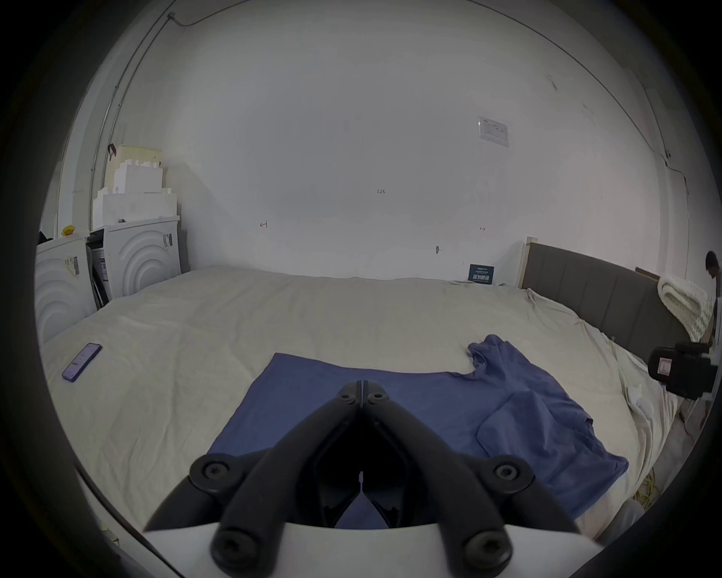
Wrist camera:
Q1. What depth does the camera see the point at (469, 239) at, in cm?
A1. 110.6 centimetres

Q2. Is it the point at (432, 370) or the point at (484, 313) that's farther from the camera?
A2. the point at (484, 313)

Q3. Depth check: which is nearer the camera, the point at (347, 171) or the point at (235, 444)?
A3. the point at (235, 444)

